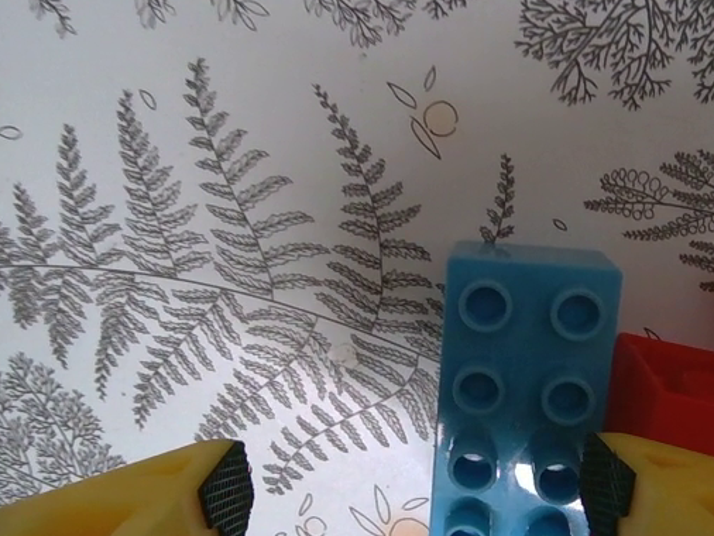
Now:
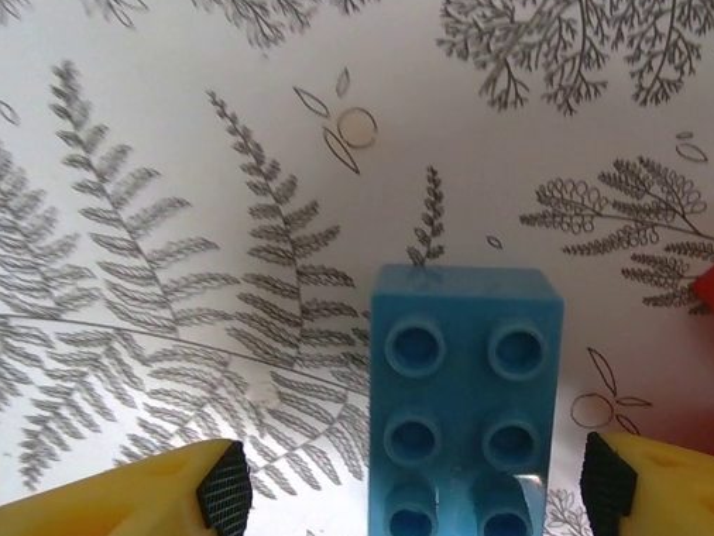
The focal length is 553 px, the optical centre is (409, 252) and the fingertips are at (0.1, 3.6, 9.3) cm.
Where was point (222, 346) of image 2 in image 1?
[310, 308]
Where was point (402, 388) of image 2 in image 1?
[471, 344]
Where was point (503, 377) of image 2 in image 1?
[562, 336]
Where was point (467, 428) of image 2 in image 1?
[528, 383]
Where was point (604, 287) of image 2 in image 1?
[662, 269]
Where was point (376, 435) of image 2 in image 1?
[445, 385]
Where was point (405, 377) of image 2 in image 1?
[475, 332]
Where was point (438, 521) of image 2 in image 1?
[497, 470]
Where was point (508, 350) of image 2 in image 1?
[569, 313]
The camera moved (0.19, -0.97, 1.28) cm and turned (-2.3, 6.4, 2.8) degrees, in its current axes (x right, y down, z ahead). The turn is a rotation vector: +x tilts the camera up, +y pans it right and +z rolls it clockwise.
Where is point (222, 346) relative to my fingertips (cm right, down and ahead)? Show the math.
In image 1: (310, 308)
Lens distortion: small
Corrected for the turn = (310, 308) rotated by (2.3, -6.4, -2.8) degrees = (248, 293)
Shift in y = 293 − 346 = -53 px
Pixels from centre = 293 − 252 = 41 px
Depth = (focal length × move down − pixels from centre × move ahead) / shift = (553 × (-0.97) − 41 × 1.28) / (-53) = (-536.41 − 52.48) / (-53) = -588.89 / (-53) = 11.1 cm
Right of the camera = (x − centre x) × depth / focal length = (222 − 409) × 11.1 / 553 = -3.8 cm
Down from the camera = (y − centre y) × depth / focal length = (346 − 252) × 11.1 / 553 = 1.9 cm
From the fingertips = (right, down, depth) − fingertips = (-3.8, 1.9, 11.1) − (0.1, 3.6, 9.3) = (-3.9, -1.7, 1.8) cm
Between the fingers? no
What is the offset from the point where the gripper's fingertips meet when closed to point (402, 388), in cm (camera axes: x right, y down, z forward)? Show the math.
In image 1: (471, 344)
Lens distortion: small
Corrected for the turn = (471, 344) rotated by (2.3, -6.4, -2.8) degrees = (413, 319)
Shift in y = 319 − 388 = -69 px
Pixels from centre = 319 − 252 = 67 px
Depth = (focal length × move down − pixels from centre × move ahead) / shift = (553 × (-0.97) − 67 × 1.28) / (-69) = (-536.41 − 85.76) / (-69) = -622.17 / (-69) = 9.0 cm
Right of the camera = (x − centre x) × depth / focal length = (402 − 409) × 9.0 / 553 = -0.1 cm
Down from the camera = (y − centre y) × depth / focal length = (388 − 252) × 9.0 / 553 = 2.2 cm
From the fingertips = (right, down, depth) − fingertips = (-0.1, 2.2, 9.0) − (0.1, 3.6, 9.3) = (-0.2, -1.4, -0.3) cm
Between the fingers? maybe
